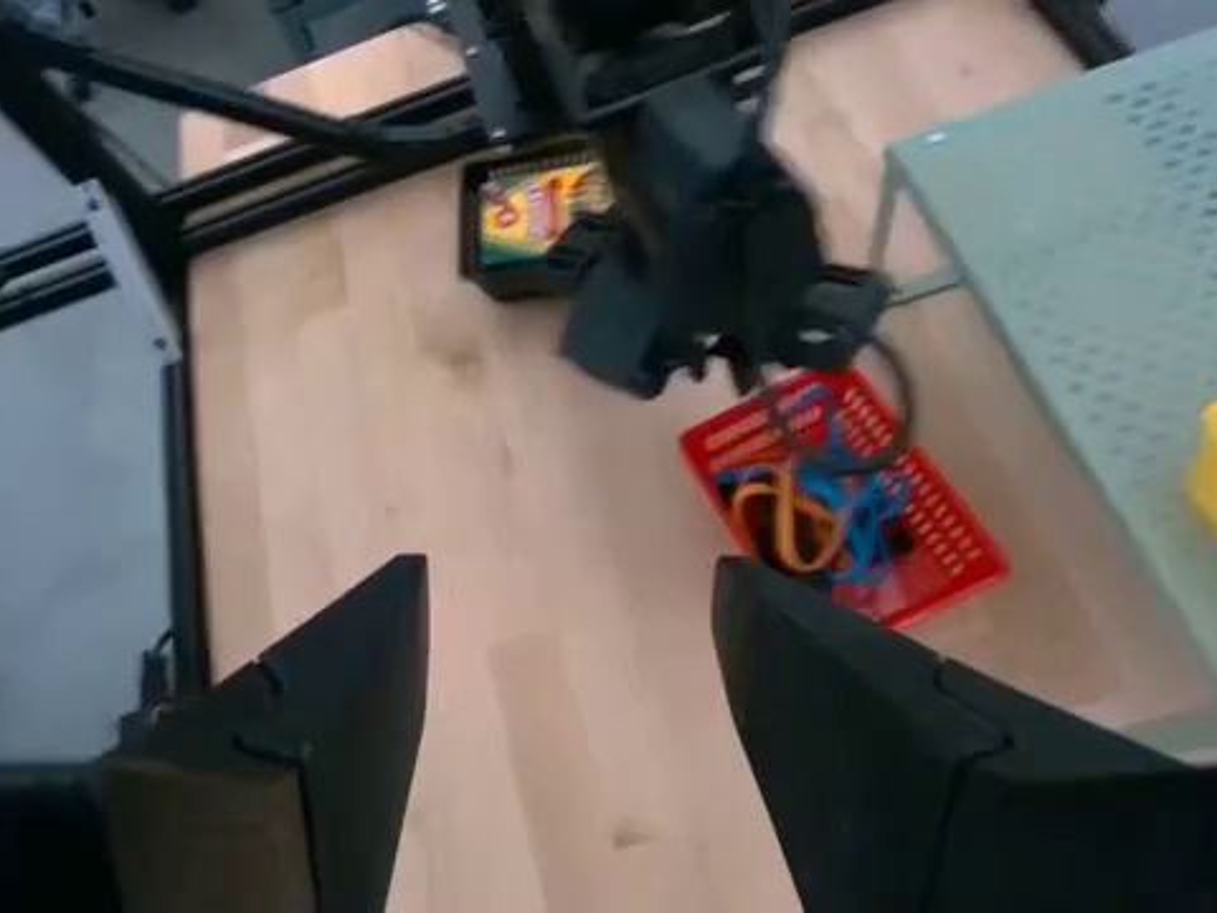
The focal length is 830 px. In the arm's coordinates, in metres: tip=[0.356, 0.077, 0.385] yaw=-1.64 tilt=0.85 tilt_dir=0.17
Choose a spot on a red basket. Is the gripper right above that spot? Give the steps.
Red basket: pixel (954, 561)
Spot straight below the gripper: (711, 796)
Gap right in the picture: about 0.146 m
Gap up in the picture: about 0.118 m
Picture right, in the arm's axes = (cos(yaw), sin(yaw)) = (cos(-1.64), sin(-1.64)) = (-0.069, -0.998)
Picture up, in the arm's axes = (-sin(yaw), cos(yaw)) = (0.998, -0.069)
Move = gap right * picture right + gap up * picture up = 0.146 * (-0.069, -0.998) + 0.118 * (0.998, -0.069) = (0.108, -0.154) m
Goal = tip + move = (0.356, 0.077) + (0.108, -0.154) = (0.464, -0.077) m
Distance to move = sqrt(0.108^2 + (-0.154)^2) = 0.188 m
Lined up (within 0.02 m)? 0.188 >= 0.02, so no
